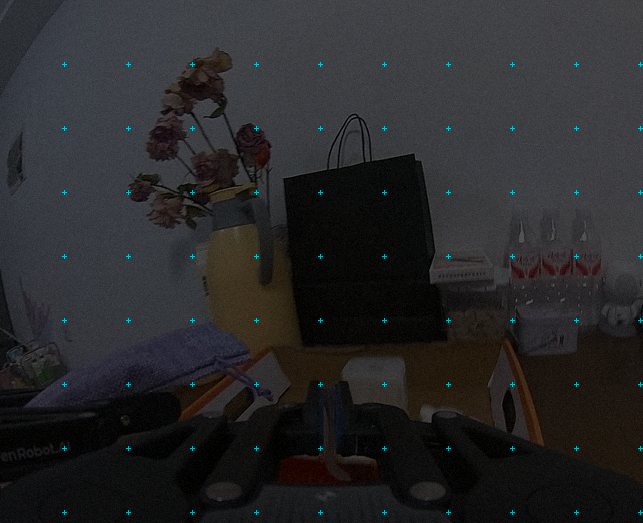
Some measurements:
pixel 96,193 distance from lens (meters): 1.029
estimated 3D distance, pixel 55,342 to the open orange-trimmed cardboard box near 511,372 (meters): 1.923
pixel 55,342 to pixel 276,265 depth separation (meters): 0.843
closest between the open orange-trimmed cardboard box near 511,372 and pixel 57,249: open orange-trimmed cardboard box near 511,372
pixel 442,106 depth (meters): 0.582
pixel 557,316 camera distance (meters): 0.439
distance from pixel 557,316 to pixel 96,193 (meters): 1.338
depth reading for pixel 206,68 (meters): 0.429
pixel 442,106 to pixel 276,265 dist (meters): 0.425
